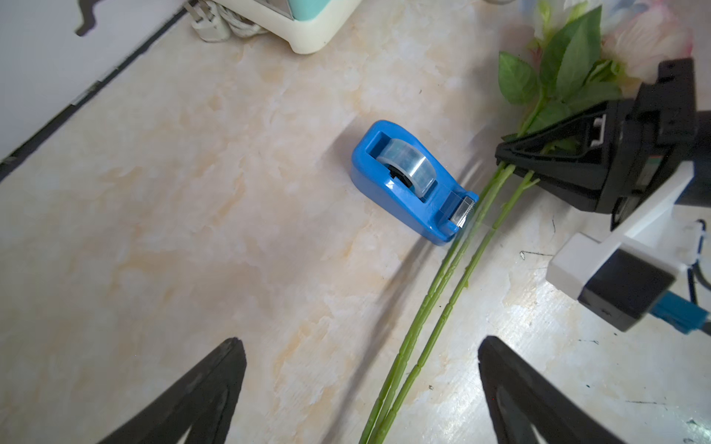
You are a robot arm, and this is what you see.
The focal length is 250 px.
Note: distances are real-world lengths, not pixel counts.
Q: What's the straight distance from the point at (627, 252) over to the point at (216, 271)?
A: about 31.7 cm
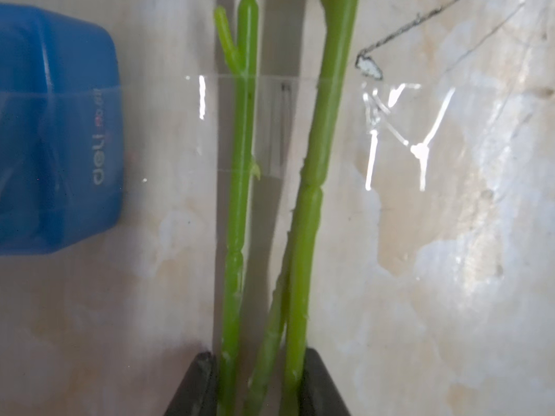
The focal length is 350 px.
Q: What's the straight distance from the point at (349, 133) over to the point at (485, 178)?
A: about 3.4 cm
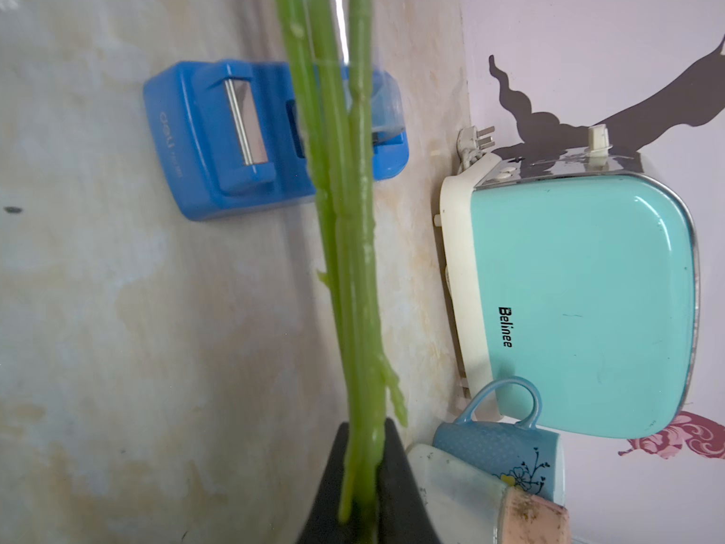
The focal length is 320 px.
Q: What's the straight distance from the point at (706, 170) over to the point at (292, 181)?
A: about 48.1 cm
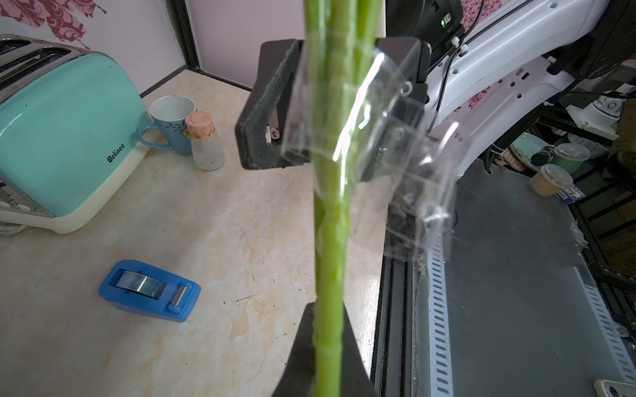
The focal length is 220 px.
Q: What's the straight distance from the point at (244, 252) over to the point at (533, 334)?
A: about 57.2 cm
